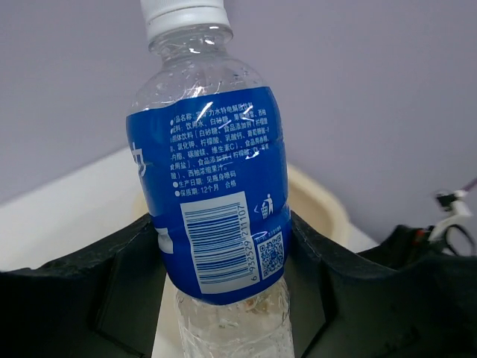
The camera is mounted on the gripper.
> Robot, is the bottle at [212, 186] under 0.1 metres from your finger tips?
yes
